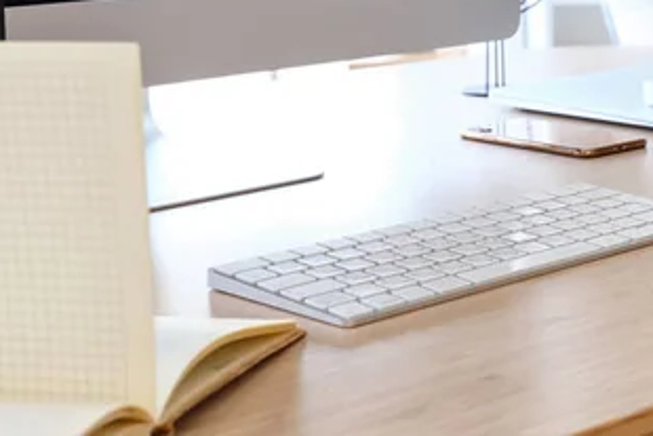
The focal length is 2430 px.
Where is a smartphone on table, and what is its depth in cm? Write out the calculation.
Position in the image: (555, 137)
Endpoints: (466, 129), (643, 146)
Span in pixels = √((643 − 466)² + (146 − 129)²) = 178 px
Real span ≈ 12.0 cm
Depth = focal length × real span ÷ span in pixels = 2430 × 12.0 ÷ 178 = 163.8 cm
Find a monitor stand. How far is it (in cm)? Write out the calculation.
Position in the image: (215, 167)
Endpoints: (146, 165), (323, 171)
Span in pixels = √((323 − 146)² + (171 − 165)²) = 177 px
Real span ≈ 11.4 cm
Depth = focal length × real span ÷ span in pixels = 2430 × 11.4 ÷ 177 = 156.5 cm
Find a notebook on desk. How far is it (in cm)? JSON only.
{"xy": [639, 114], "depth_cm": 170.8}
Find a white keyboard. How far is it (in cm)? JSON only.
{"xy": [456, 253], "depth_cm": 131.1}
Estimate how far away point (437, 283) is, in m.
1.261
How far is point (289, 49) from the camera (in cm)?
152.4
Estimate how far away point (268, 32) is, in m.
1.513
